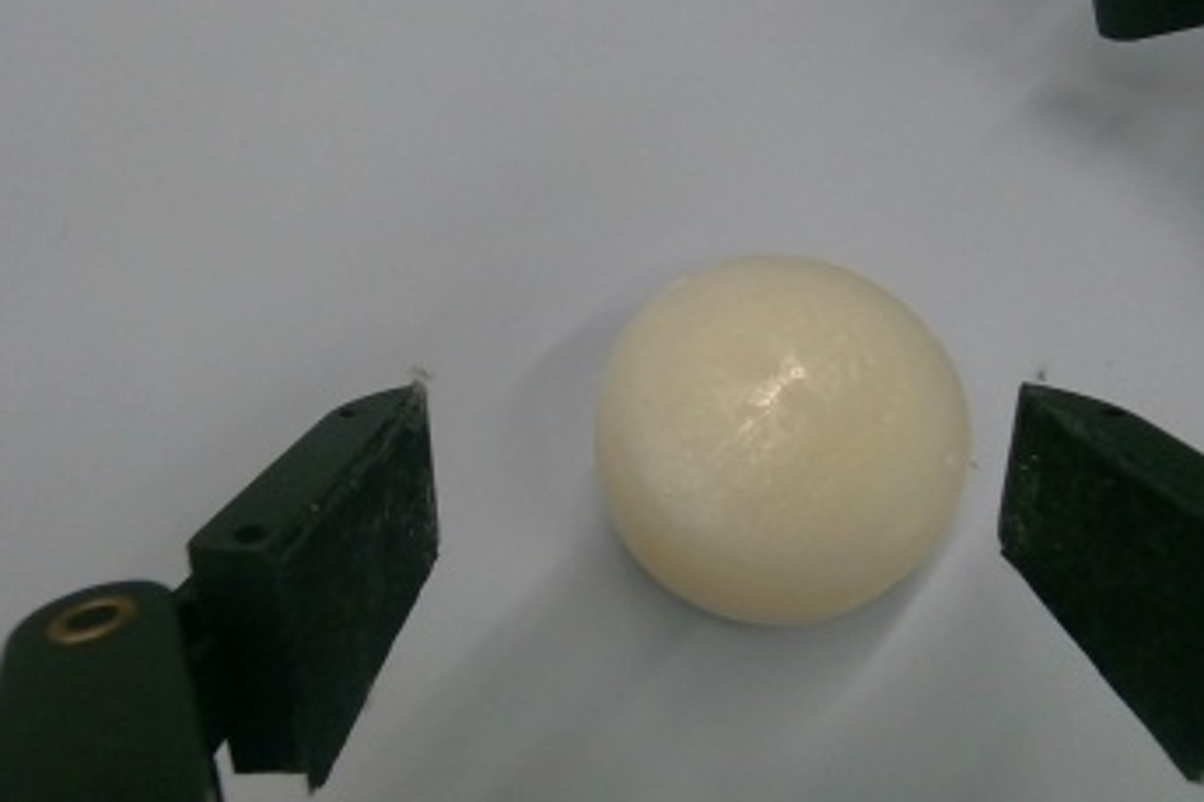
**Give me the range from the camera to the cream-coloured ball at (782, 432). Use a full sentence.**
In this image, the depth of the cream-coloured ball at (782, 432) is roughly 13 centimeters.

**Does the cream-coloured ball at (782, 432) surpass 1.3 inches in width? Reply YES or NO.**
YES.

